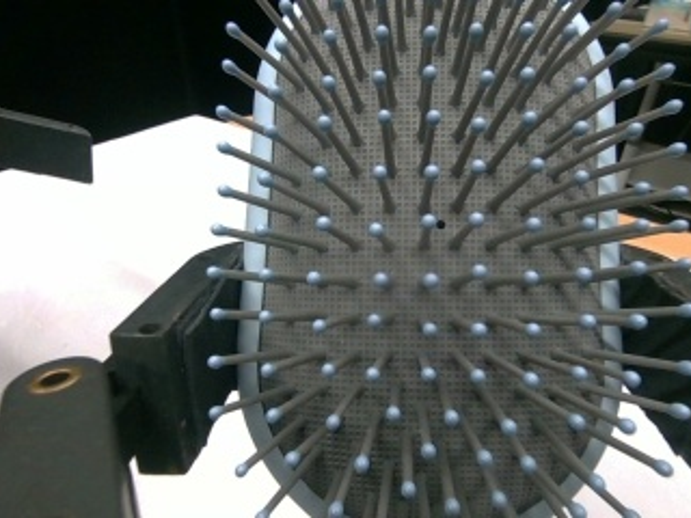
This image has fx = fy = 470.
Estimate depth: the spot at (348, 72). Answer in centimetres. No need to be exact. The depth is 9 cm.
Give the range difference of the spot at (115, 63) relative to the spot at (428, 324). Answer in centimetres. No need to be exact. The gap is 113 cm.
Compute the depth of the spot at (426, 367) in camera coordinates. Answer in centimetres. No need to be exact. It's roughly 8 cm from the lens.
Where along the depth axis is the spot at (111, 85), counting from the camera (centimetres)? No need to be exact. 123 cm or so.
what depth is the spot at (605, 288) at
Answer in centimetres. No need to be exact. Around 8 cm.
